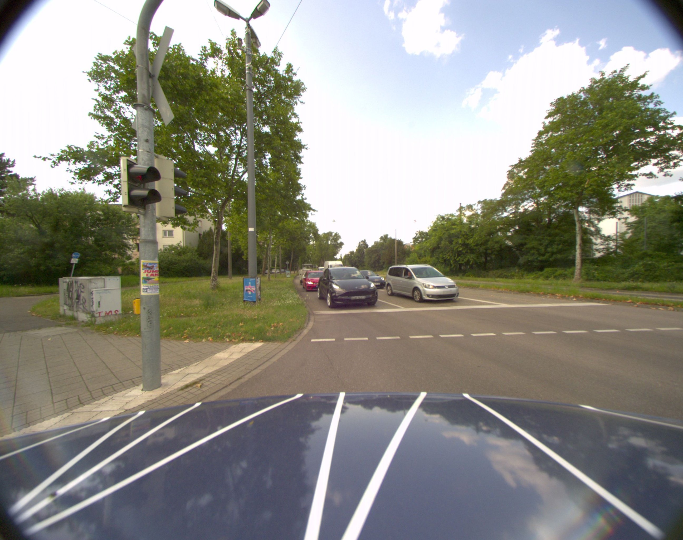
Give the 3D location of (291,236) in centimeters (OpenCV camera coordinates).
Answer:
(-900, -628, 4215)

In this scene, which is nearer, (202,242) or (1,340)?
(1,340)

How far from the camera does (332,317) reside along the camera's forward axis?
833 cm

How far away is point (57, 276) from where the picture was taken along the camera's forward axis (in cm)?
2103

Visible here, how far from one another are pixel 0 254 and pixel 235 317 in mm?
25222

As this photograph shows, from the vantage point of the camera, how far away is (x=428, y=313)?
8.38 meters

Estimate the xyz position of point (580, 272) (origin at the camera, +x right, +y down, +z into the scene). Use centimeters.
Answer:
(1845, -1, 1864)

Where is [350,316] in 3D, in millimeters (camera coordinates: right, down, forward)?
(283, 1529, 8438)

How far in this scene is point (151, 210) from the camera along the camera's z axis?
2.99 metres

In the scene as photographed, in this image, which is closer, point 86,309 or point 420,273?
point 86,309

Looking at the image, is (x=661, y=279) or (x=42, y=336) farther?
(x=661, y=279)

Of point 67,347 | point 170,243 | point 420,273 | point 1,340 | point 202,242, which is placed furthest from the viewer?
point 202,242

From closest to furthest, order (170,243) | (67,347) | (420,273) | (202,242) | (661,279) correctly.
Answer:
(67,347)
(420,273)
(661,279)
(170,243)
(202,242)

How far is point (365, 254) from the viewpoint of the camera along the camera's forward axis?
77.5 metres

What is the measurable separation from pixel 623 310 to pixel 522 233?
20290mm

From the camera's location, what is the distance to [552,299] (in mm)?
10511

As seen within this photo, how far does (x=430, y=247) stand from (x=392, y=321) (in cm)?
2715

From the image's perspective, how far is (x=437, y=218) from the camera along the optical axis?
33.4 metres

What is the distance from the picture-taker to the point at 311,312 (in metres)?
9.49

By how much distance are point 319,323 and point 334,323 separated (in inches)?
18.2

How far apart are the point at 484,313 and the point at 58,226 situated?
31238mm

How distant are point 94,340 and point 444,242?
1210 inches

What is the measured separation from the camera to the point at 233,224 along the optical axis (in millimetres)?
25031
